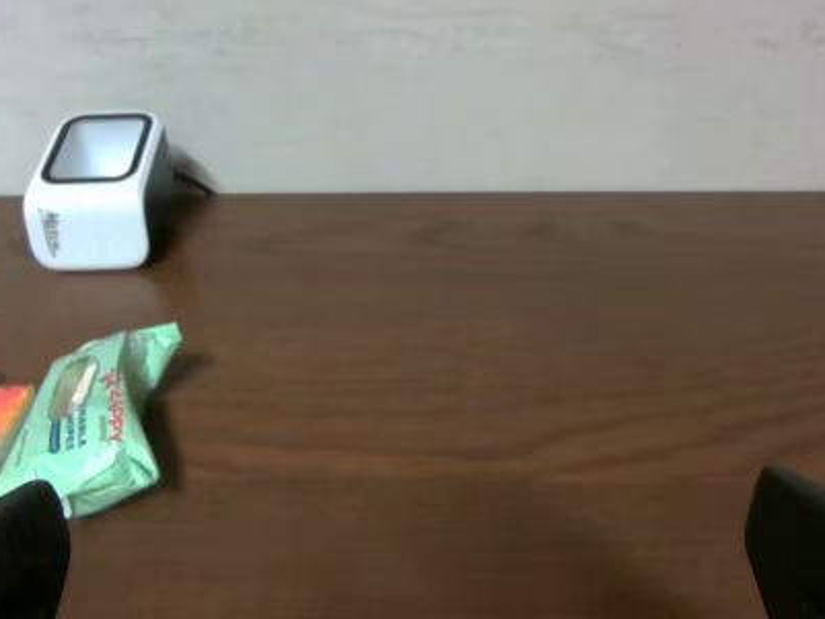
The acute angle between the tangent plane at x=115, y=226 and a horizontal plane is 89°.
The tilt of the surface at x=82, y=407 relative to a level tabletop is 17°.
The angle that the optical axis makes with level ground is 32°.
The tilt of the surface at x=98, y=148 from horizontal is 34°.
